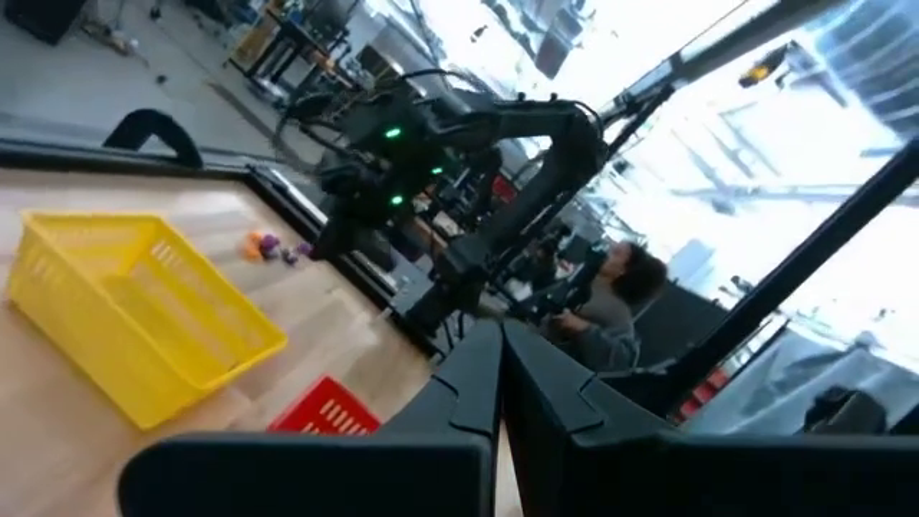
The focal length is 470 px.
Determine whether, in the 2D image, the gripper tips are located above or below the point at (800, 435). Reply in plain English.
In the 2D image, the gripper tips are above the point at (800, 435).
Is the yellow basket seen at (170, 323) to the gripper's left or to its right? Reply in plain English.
Left for the yellow basket seen at (170, 323).
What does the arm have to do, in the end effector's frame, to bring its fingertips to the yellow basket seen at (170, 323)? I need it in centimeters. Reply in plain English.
It's 24.4 centimetres to the left, 11.6 centimetres down and 23.1 centimetres forward in the gripper's frame.
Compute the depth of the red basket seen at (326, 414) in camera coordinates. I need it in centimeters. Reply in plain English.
37.5 centimetres from the camera.
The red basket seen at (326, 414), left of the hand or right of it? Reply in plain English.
Left, as far as I can tell.
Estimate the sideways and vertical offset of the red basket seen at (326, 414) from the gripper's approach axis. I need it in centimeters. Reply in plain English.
To center the red basket seen at (326, 414) on the tool axis, the gripper moves 12.1 centimetres to the left and 18.8 centimetres down.
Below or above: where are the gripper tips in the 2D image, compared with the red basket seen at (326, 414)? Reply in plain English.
In the 2D image, the gripper tips are above the red basket seen at (326, 414).
